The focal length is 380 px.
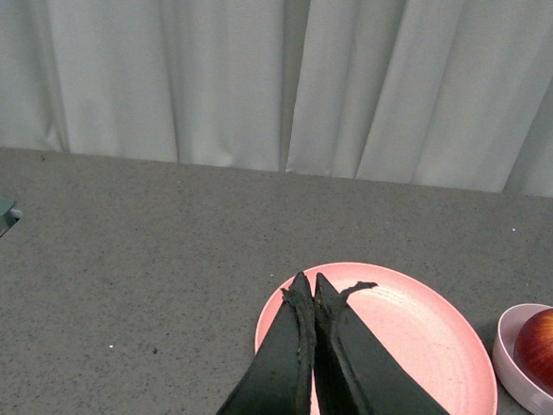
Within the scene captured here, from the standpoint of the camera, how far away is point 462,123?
0.618 m

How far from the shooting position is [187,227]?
21.36 inches

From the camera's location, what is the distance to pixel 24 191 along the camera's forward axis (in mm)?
593

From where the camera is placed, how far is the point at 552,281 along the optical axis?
1.657 feet

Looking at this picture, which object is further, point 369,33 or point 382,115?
point 382,115

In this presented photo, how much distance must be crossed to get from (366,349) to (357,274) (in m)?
0.388

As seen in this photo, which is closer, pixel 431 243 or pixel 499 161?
pixel 431 243

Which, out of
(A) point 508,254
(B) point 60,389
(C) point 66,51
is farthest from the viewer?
(C) point 66,51

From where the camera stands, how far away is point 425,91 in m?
0.577

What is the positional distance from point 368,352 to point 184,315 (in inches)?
14.65

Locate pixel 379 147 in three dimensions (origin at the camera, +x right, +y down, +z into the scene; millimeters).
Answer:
(173, -102, 641)

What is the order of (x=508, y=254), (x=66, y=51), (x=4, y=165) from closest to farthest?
(x=508, y=254) → (x=66, y=51) → (x=4, y=165)

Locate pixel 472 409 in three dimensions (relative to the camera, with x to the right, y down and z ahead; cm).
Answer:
(17.4, 18.0, 33.0)

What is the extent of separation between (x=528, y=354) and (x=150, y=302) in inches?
15.29

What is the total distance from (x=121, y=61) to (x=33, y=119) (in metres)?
0.219

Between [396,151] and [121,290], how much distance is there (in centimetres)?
47.9

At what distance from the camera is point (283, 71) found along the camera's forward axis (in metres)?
0.597

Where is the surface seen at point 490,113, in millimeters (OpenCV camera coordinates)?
(339, -149, 603)

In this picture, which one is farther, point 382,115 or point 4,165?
point 4,165

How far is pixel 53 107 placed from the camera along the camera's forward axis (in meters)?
0.671

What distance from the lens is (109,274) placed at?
1.492 feet

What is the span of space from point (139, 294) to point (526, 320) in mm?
425

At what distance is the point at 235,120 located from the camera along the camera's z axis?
2.099 feet
